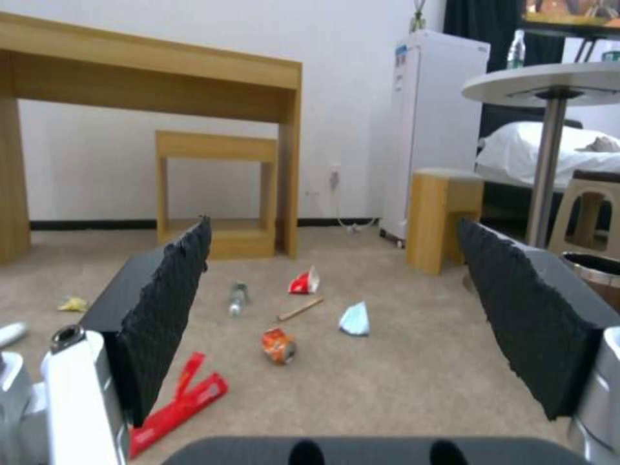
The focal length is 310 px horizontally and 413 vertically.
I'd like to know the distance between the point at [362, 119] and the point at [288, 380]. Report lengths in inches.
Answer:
73.1
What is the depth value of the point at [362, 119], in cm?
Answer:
235.3
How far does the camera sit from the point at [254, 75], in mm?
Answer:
1463
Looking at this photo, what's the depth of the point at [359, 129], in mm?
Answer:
2356
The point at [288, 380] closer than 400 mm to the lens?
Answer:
no
